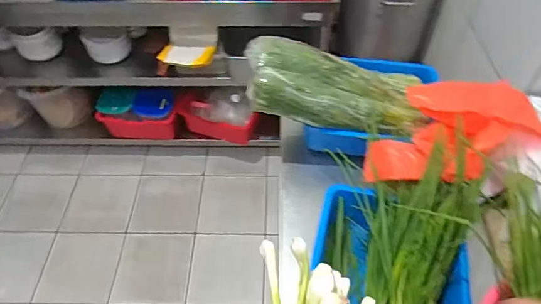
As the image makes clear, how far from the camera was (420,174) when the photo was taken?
66.0cm

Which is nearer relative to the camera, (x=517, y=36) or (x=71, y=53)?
(x=517, y=36)

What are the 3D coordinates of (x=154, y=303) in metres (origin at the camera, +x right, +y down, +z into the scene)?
(-0.459, 0.595, 1.544)

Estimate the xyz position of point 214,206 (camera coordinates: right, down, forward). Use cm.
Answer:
(-24.6, 24.3, 173.2)

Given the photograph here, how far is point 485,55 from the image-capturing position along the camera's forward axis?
47.99 inches

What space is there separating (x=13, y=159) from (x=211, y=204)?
1.039 meters

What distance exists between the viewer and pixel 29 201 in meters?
1.799

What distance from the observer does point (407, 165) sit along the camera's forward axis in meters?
0.669

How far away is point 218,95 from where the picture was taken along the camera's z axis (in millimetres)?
1697

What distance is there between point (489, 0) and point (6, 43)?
1732 millimetres

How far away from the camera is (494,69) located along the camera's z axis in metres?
1.185

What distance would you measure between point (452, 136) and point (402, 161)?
3.76 inches

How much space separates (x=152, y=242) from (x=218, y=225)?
0.279 meters

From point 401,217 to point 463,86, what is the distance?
0.313 meters

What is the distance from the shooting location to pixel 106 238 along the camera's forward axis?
1627mm

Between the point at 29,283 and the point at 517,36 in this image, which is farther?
the point at 29,283

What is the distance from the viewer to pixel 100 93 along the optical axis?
1718 mm

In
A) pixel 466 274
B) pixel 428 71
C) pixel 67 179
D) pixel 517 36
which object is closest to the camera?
pixel 466 274

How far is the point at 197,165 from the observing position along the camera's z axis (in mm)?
1864

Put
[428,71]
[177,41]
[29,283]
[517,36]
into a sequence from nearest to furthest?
[428,71] < [517,36] < [177,41] < [29,283]

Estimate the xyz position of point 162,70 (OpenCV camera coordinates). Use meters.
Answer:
(-0.423, -0.322, 1.541)

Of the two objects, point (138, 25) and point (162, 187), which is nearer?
point (138, 25)

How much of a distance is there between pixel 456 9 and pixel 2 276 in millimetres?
2047
